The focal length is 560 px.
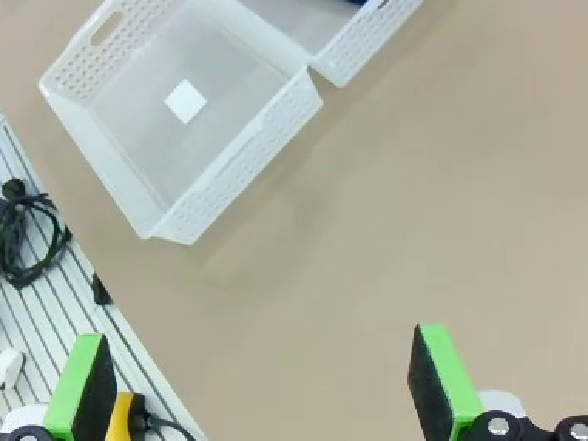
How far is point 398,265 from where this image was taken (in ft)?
1.513

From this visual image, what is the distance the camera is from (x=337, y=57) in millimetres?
483

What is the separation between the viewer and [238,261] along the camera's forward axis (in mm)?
522

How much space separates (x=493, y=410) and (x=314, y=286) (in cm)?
38.6

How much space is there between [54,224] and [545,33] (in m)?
0.721

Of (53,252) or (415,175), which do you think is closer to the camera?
(415,175)

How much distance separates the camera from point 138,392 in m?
0.680

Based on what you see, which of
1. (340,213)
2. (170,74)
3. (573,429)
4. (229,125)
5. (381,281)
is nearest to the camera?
(573,429)

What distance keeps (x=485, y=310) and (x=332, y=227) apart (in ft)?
0.497

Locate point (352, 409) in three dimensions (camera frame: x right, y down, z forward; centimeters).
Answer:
(4.9, 15.4, 44.1)

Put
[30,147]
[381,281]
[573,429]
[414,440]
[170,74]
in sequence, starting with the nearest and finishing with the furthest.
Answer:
[573,429]
[414,440]
[381,281]
[170,74]
[30,147]

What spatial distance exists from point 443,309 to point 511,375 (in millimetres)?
77

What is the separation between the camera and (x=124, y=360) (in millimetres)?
702

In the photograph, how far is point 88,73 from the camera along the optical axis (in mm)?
641

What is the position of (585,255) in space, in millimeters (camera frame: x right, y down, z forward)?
(230, 30, 402)

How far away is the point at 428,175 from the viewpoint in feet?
1.554

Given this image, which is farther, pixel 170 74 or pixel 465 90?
pixel 170 74

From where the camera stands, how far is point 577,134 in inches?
16.92

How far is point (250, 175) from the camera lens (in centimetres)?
52.9

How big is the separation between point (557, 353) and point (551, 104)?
8.23 inches

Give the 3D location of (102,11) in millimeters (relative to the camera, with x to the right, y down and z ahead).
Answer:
(-224, -245, 604)

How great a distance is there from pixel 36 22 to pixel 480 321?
0.772 metres
